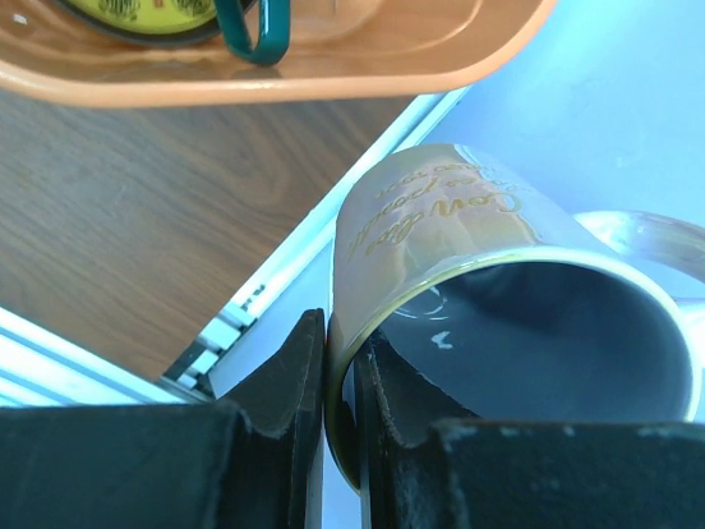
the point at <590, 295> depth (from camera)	15.9 centimetres
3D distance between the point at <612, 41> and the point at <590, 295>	31.2 centimetres
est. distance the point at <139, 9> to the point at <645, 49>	33.8 centimetres
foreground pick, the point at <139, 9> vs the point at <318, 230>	the point at <139, 9>
